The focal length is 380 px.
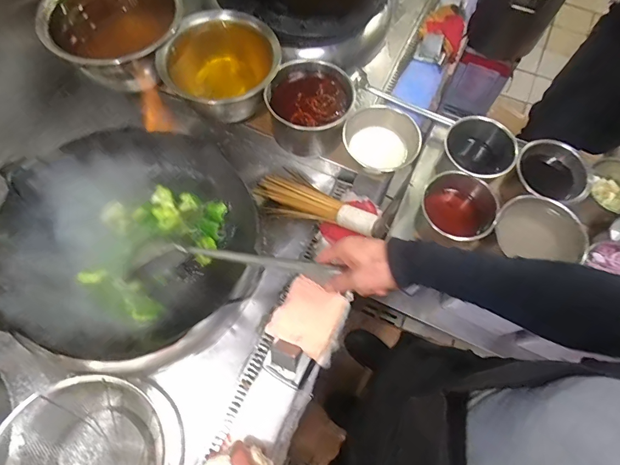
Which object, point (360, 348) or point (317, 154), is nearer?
point (317, 154)

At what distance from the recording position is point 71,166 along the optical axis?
0.728 metres

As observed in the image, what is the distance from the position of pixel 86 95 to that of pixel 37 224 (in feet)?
1.743

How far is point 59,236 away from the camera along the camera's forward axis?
28.00 inches

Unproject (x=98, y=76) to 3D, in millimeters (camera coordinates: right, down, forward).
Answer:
(-487, -359, 880)

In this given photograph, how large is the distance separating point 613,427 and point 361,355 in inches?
49.15

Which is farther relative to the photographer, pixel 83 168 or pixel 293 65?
pixel 293 65

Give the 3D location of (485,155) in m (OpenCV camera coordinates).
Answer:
(0.424, -0.186, 0.923)

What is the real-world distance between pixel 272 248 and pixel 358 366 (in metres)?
0.772

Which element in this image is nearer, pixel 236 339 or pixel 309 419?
pixel 236 339

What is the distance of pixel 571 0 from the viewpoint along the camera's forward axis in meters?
2.023

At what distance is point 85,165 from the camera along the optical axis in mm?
738

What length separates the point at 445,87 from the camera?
1818 millimetres

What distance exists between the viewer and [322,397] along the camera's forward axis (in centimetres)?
141.4

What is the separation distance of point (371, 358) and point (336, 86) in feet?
3.289

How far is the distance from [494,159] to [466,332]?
611mm

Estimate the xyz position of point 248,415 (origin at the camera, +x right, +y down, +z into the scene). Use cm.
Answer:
(-12.2, 36.6, 76.5)

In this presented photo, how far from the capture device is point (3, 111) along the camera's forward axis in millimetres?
949

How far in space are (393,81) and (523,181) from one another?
1.510 ft

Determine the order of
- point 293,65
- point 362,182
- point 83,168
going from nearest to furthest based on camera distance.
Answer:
1. point 83,168
2. point 293,65
3. point 362,182

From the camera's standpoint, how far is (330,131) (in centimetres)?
84.8

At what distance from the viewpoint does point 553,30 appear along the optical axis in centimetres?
201.1

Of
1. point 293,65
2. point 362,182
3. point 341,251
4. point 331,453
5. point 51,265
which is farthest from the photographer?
point 331,453
